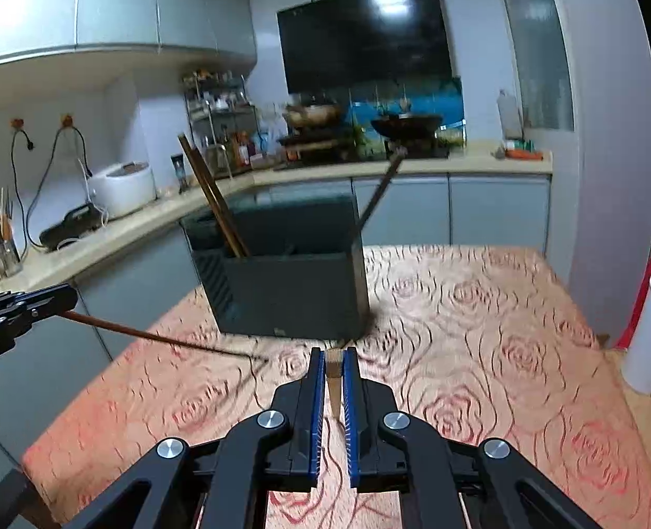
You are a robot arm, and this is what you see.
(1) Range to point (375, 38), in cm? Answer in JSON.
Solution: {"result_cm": 126.7}
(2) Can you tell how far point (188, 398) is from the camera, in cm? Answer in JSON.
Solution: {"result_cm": 32.2}
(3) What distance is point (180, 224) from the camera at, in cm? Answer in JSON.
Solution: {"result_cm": 98.1}
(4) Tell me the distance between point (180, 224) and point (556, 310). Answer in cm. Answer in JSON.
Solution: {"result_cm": 102.9}
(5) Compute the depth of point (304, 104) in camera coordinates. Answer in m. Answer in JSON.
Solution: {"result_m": 1.328}
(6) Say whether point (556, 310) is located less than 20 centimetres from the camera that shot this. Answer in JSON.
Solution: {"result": false}
